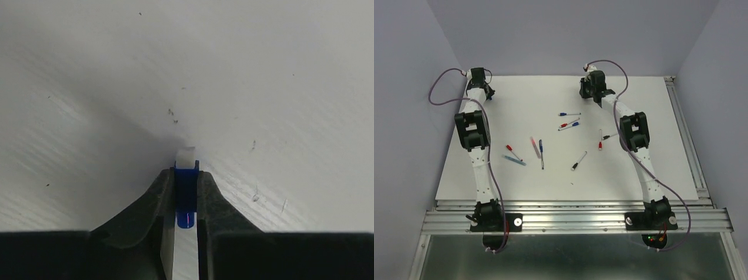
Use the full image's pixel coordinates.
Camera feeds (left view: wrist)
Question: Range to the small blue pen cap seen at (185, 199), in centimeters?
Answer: 14.4 centimeters

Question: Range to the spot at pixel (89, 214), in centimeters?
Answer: 14.7 centimeters

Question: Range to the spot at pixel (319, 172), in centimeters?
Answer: 17.3 centimeters

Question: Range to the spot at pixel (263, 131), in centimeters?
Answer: 16.2 centimeters

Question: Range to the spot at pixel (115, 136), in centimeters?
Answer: 14.5 centimeters

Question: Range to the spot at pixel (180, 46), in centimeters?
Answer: 14.7 centimeters

